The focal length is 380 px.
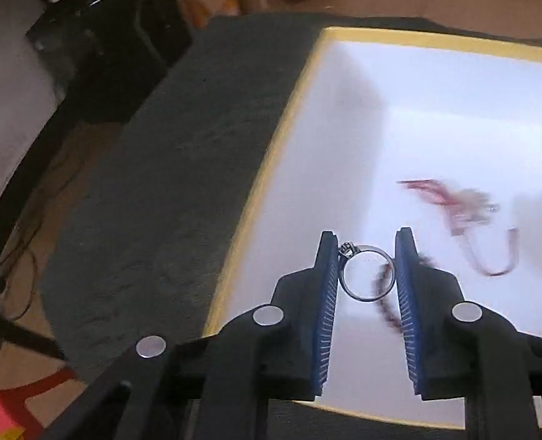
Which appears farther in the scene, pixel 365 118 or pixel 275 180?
pixel 365 118

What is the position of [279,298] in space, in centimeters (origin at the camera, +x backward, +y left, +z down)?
(-9.4, -0.2, 1.9)

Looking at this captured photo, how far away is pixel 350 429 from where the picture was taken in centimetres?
27.0

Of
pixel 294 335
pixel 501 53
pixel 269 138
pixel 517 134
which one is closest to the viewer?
pixel 294 335

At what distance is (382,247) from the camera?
32.9 cm

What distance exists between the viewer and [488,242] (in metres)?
0.300

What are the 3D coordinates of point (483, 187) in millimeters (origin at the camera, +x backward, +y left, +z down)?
(-322, -200, -26)

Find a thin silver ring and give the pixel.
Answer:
[365,272]

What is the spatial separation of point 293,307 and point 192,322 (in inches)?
11.12

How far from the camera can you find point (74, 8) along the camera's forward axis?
824 mm

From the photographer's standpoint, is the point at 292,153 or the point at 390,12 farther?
the point at 390,12

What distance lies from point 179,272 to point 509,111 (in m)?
0.376

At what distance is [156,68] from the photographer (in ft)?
3.546

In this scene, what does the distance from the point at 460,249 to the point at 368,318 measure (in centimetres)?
10.1

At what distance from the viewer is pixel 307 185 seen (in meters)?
0.353

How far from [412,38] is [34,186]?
4.385ft

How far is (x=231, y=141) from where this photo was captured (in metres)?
0.434

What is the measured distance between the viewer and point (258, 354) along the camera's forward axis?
75mm
